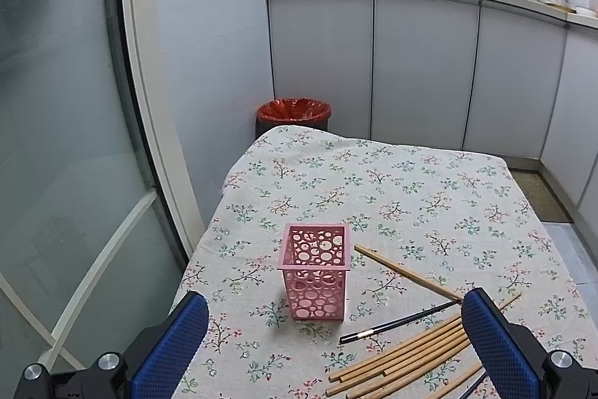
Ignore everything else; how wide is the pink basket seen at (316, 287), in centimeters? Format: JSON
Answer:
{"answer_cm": 6.8}
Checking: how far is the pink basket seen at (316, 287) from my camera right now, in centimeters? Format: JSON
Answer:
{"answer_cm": 34.6}
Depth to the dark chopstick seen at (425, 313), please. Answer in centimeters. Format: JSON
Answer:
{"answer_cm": 38.3}
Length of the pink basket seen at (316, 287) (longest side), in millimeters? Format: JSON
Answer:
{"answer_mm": 118}
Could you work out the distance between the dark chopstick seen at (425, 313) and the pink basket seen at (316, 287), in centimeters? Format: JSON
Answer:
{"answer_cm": 15.0}
